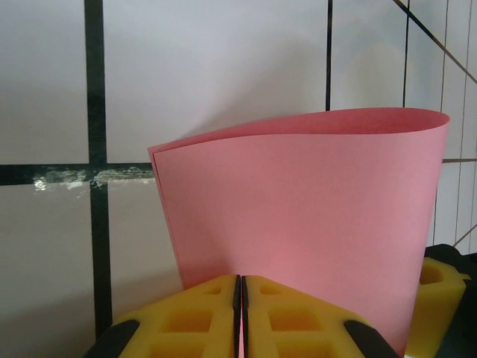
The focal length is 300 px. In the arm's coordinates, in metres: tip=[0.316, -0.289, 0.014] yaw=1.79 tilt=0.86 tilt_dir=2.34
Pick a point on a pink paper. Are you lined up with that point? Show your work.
Pink paper: pixel (315, 201)
Going straight down, the gripper lands at: (228, 282)
Offset right in the image ≈ 0.011 m
Offset up in the image ≈ 0.028 m
Image right, in the arm's axes = (cos(yaw), sin(yaw)) = (cos(1.79), sin(1.79)) = (-0.217, 0.976)
Image up, in the arm's axes = (-sin(yaw), cos(yaw)) = (-0.976, -0.217)
Move = offset right · image right + offset up · image up = 0.011 · (-0.217, 0.976) + 0.028 · (-0.976, -0.217) = (-0.030, 0.005) m
New position = tip + move = (0.316, -0.289) + (-0.030, 0.005) = (0.286, -0.284) m
Length of the move = √((-0.030)² + 0.005²) = 0.030 m
Lined up (within 0.02 m)? 0.030 ≥ 0.02, so no
